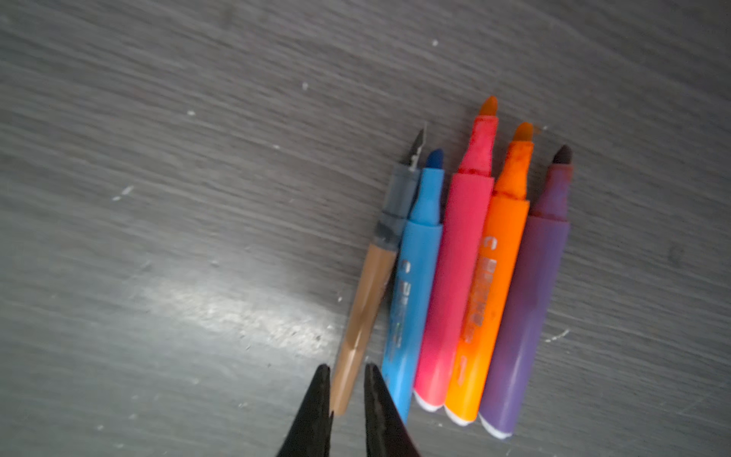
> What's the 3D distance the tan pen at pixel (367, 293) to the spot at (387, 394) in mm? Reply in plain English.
My estimate is 36 millimetres.
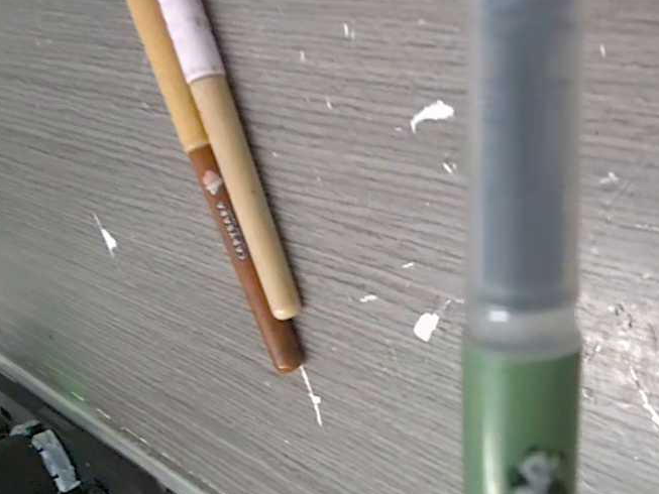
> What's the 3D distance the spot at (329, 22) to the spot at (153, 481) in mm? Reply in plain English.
My estimate is 257 millimetres.
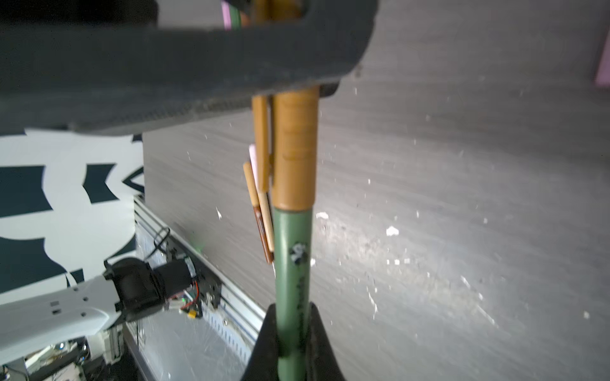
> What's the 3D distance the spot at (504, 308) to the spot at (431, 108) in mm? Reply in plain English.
My estimate is 156 millimetres.
